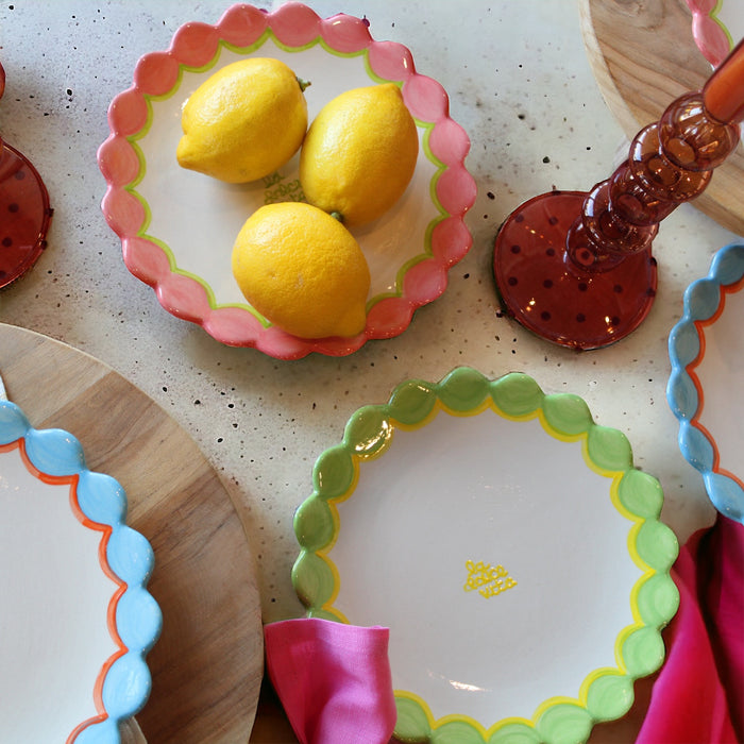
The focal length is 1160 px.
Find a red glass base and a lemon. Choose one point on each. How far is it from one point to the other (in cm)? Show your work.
Red glass base: at (563, 283), depth: about 69.5 cm
Lemon: at (359, 153), depth: about 61.8 cm
Offset in the image plane: about 13.7 cm
Depth offset = 69.5 - 61.8 = 7.7 cm
Distance = sqrt(offset in the image plane^2 + depth offset^2) = sqrt(13.7^2 + 7.7^2) = 15.7 cm
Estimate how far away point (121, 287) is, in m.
0.686
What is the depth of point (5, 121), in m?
0.703
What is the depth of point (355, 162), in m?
0.618
